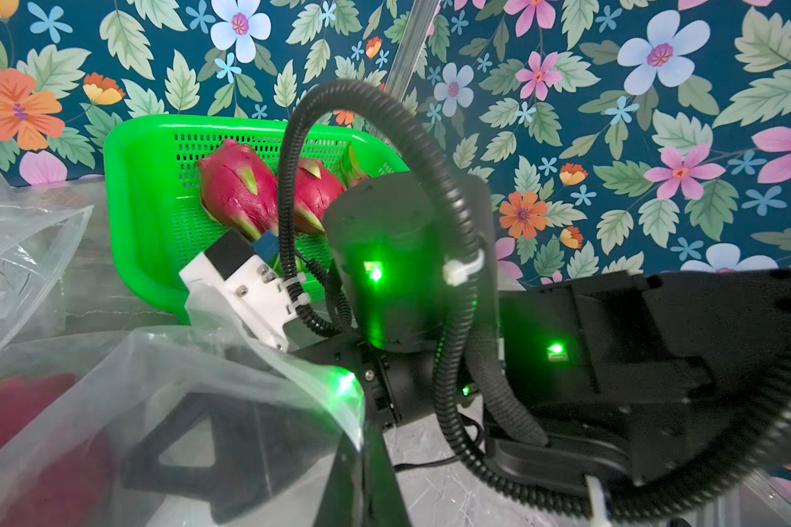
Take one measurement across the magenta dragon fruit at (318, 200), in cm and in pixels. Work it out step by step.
Real span ≈ 8.7 cm
Edges: (316, 233), (322, 163)
Span in pixels = √((322 - 316)² + (233 - 163)²) = 70 px
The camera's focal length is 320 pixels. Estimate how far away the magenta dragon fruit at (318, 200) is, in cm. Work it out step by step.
Depth = focal length · real span / span in pixels = 320 · 8.7 / 70 = 39.8 cm
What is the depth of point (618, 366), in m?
0.107
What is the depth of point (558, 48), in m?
0.494
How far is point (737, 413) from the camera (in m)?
0.095
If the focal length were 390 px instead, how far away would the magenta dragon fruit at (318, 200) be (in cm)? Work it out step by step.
Depth = focal length · real span / span in pixels = 390 · 8.7 / 70 = 48.5 cm
